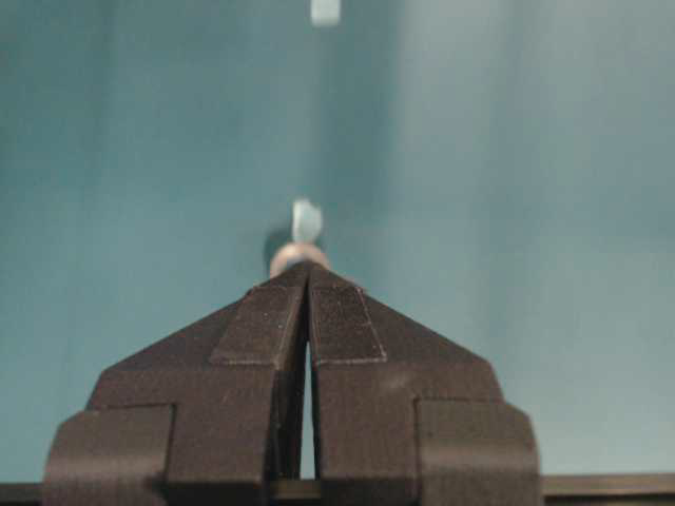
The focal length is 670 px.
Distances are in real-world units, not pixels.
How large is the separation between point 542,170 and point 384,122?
7.0cm

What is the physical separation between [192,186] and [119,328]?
6.5 cm

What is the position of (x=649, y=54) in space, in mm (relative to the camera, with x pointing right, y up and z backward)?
(139, 84, -287)

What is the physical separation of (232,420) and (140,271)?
195mm

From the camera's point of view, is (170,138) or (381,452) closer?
(381,452)

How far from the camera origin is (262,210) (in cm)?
27.6

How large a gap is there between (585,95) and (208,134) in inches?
6.30

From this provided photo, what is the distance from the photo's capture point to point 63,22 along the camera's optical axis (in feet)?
0.890

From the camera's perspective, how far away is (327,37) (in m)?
0.278

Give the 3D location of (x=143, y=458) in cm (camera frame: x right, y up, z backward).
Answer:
(-2.4, -2.8, -8.9)

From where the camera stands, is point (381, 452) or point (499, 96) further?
point (499, 96)

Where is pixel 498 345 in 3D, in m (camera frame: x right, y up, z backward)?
(0.073, -0.041, -0.282)

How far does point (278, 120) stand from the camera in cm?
27.7

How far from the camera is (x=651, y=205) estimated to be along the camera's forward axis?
0.286 metres

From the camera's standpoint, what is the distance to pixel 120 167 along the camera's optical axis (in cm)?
27.2

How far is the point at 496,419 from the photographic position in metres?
0.090

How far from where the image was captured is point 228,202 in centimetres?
27.5

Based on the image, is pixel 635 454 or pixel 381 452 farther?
pixel 635 454

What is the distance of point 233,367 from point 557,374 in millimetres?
221

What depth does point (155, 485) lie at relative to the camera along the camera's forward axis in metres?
0.084

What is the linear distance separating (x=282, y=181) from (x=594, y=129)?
0.441 ft
